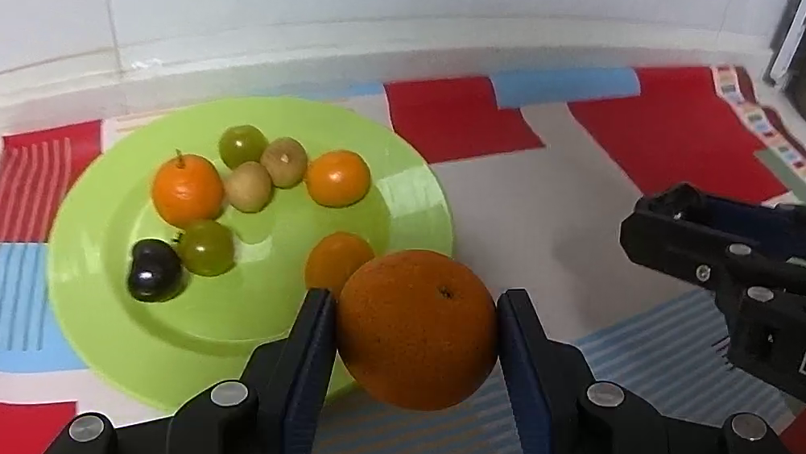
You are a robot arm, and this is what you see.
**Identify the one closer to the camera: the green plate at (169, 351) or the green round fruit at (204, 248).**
the green plate

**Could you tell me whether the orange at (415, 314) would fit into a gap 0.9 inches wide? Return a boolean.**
False

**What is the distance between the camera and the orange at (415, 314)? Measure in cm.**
Its depth is about 10.5 centimetres.

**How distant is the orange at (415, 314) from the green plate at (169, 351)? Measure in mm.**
Just about 148 millimetres.

